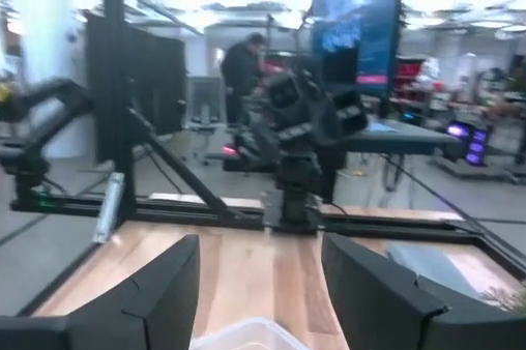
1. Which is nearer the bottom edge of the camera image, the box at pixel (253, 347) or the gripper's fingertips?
The box at pixel (253, 347).
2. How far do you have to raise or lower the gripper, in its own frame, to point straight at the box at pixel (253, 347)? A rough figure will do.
21 cm down.
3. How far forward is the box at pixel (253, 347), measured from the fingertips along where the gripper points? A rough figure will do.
Around 16 cm.
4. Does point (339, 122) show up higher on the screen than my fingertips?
Yes.
